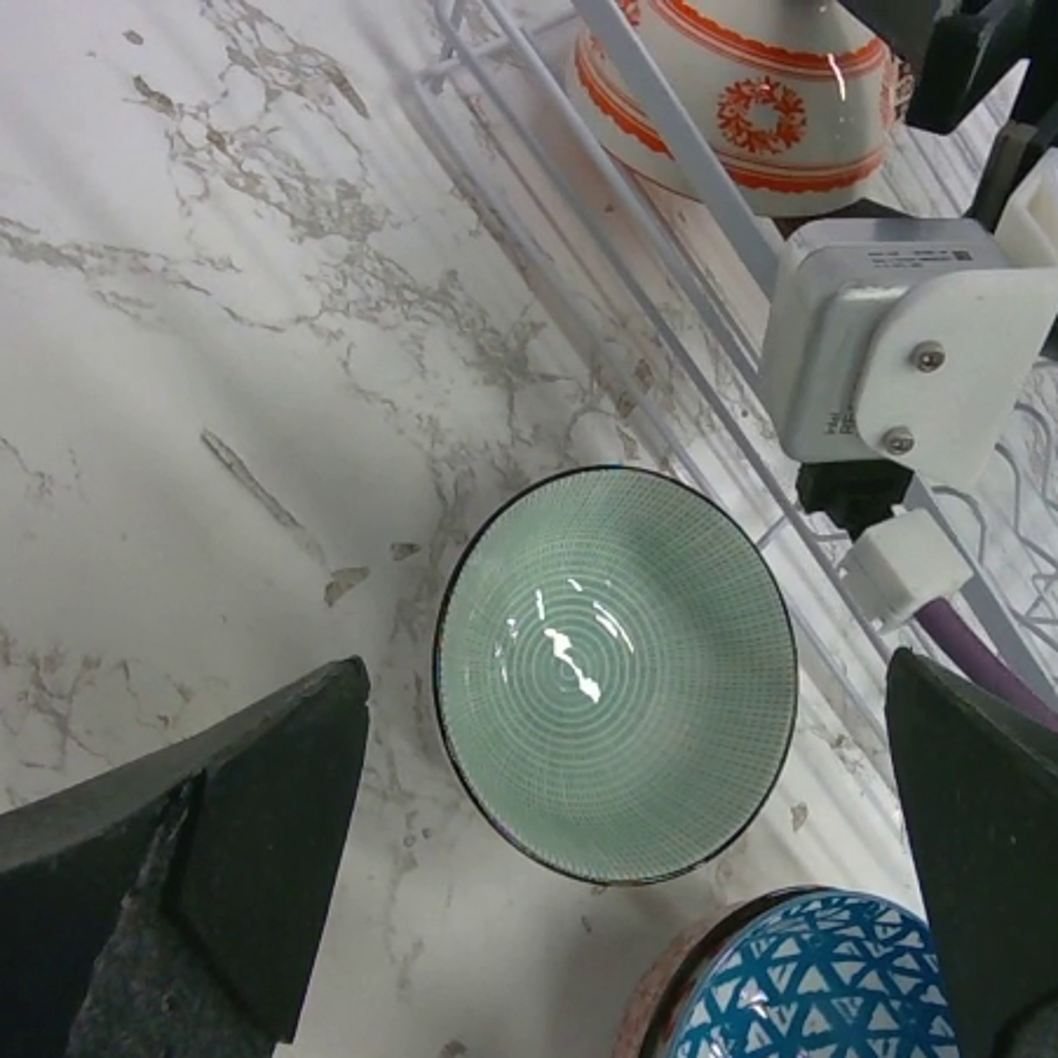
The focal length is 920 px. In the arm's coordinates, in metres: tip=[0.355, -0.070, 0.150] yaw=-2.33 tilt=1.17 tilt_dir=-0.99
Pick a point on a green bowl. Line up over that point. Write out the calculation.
Green bowl: pixel (615, 650)
Where the gripper would land: (402, 726)
Error right in the image ≈ 0.064 m
Error up in the image ≈ 0.025 m
Image right, in the arm's axes = (cos(yaw), sin(yaw)) = (cos(-2.33), sin(-2.33)) = (-0.688, -0.725)
Image up, in the arm's axes = (-sin(yaw), cos(yaw)) = (0.725, -0.688)
Move = error right * image right + error up * image up = 0.064 * (-0.688, -0.725) + 0.025 * (0.725, -0.688) = (-0.026, -0.064) m
New position = tip + move = (0.355, -0.070) + (-0.026, -0.064) = (0.329, -0.134) m
Distance to move = sqrt((-0.026)^2 + (-0.064)^2) = 0.069 m
Already lined up (within 0.02 m)? 0.069 >= 0.02, so no
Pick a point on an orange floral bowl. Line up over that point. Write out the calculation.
Orange floral bowl: pixel (794, 95)
Where the gripper would land: (402, 726)
Error right in the image ≈ 0.087 m
Error up in the image ≈ 0.187 m
Image right, in the arm's axes = (cos(yaw), sin(yaw)) = (cos(-2.33), sin(-2.33)) = (-0.688, -0.725)
Image up, in the arm's axes = (-sin(yaw), cos(yaw)) = (0.725, -0.688)
Move = error right * image right + error up * image up = 0.087 * (-0.688, -0.725) + 0.187 * (0.725, -0.688) = (0.076, -0.192) m
New position = tip + move = (0.355, -0.070) + (0.076, -0.192) = (0.431, -0.262) m
Distance to move = sqrt(0.076^2 + (-0.192)^2) = 0.206 m
Already lined up (within 0.02 m)? 0.206 >= 0.02, so no
